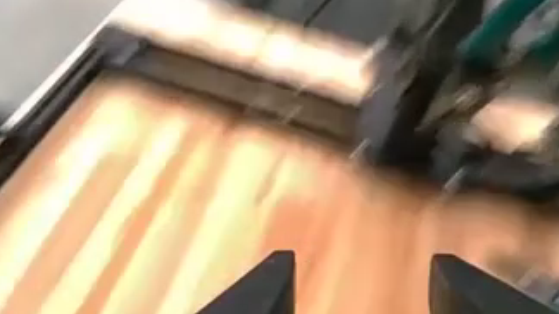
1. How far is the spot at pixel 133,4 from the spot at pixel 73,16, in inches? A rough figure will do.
about 59 in
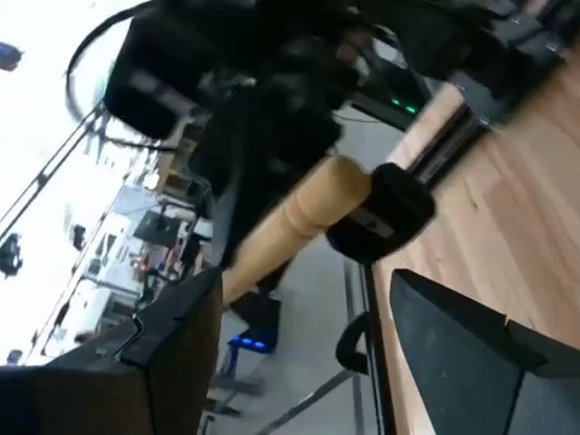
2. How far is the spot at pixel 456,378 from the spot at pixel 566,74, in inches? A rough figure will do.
about 20 in
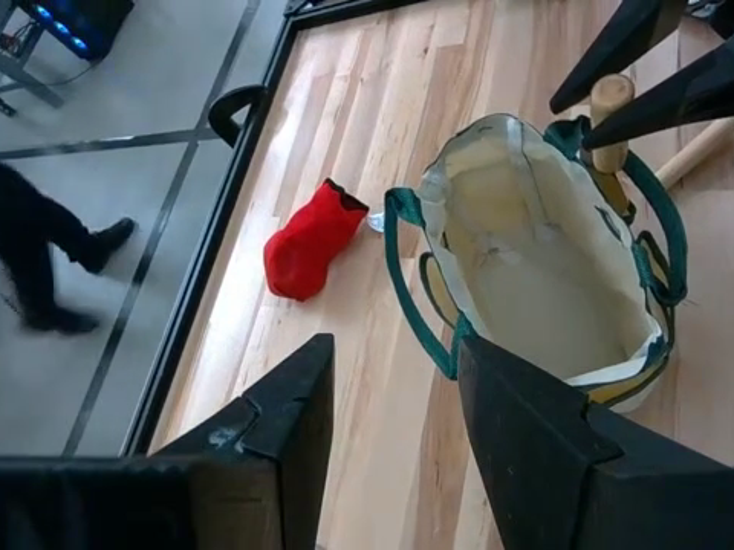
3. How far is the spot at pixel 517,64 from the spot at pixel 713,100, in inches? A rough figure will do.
about 16 in
